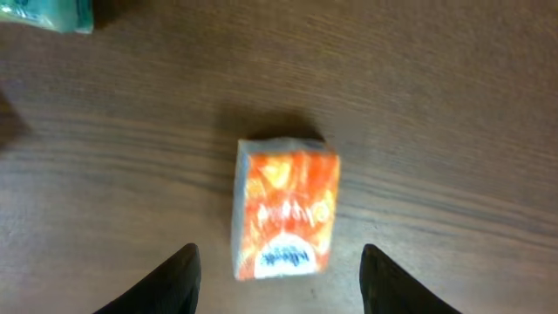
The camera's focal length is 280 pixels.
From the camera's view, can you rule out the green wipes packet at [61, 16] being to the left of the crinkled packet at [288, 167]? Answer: no
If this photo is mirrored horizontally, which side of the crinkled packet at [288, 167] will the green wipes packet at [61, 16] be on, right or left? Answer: right
